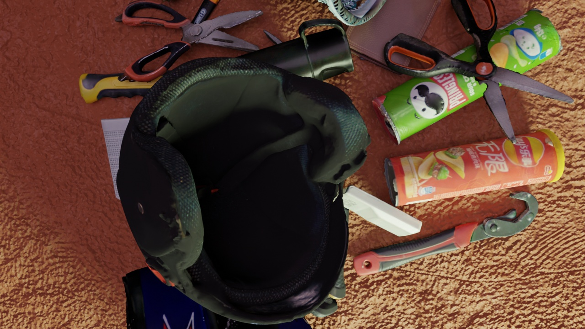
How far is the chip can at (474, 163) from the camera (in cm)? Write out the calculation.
Edge pixels: (387, 185), (564, 152)
Real size parallel to the image plane ≈ 24.3 cm
Apparent size = sqrt((564 - 387)^2 + (185 - 152)^2) = 180 px
Focal length ≈ 420 px
Distance = focal length * real size / apparent size = 420 * 24.3 / 180 = 56.7 cm
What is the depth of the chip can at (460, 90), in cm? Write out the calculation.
Edge pixels: (384, 122), (553, 26)
Real size parallel to the image plane ≈ 25.9 cm
Apparent size = sqrt((553 - 384)^2 + (122 - 26)^2) = 194 px
Distance = focal length * real size / apparent size = 420 * 25.9 / 194 = 56.1 cm
